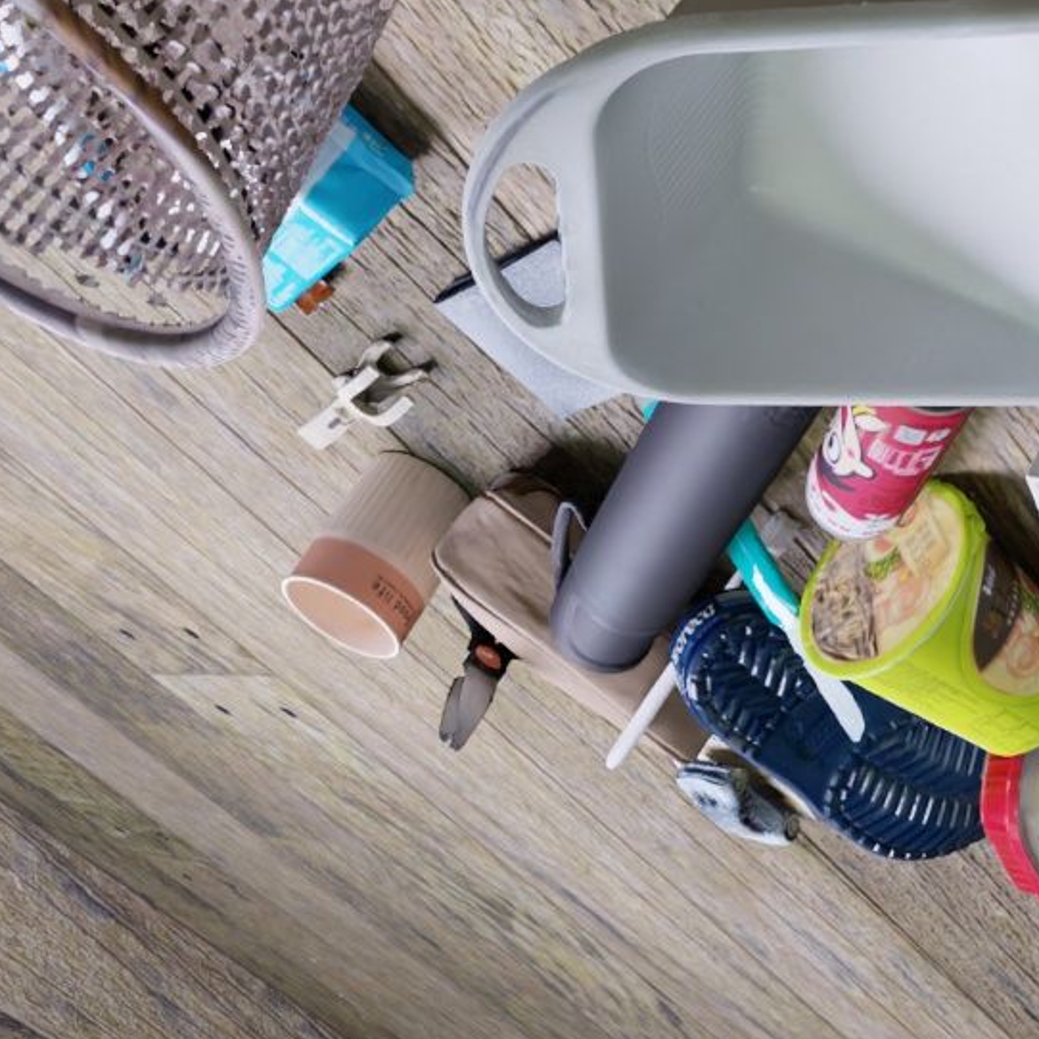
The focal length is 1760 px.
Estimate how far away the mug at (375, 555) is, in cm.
112.5
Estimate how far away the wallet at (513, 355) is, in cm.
89.5
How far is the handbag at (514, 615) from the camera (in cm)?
105.4
